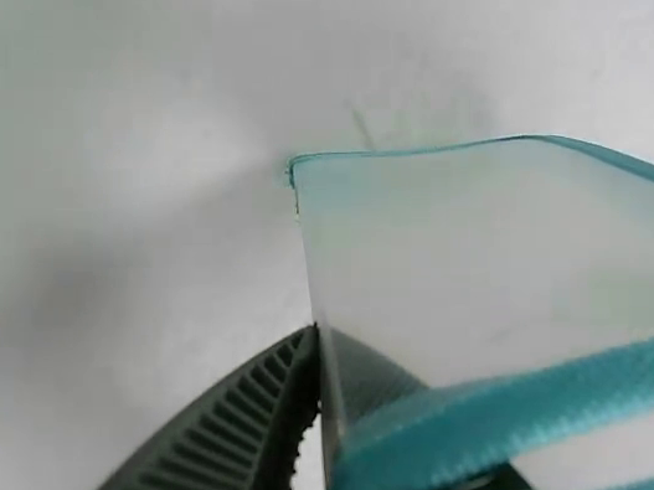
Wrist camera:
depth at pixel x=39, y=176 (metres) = 0.29
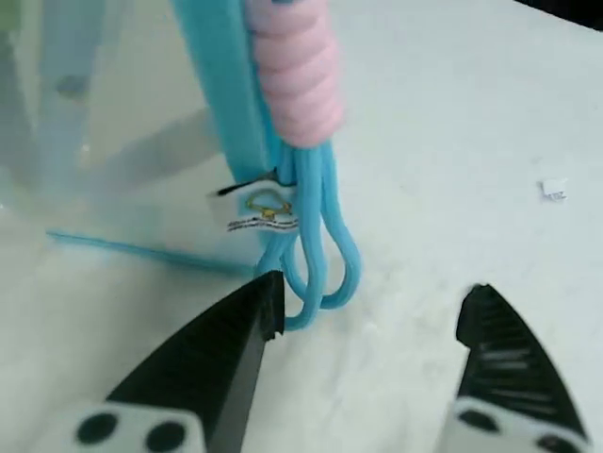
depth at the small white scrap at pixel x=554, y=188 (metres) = 0.24
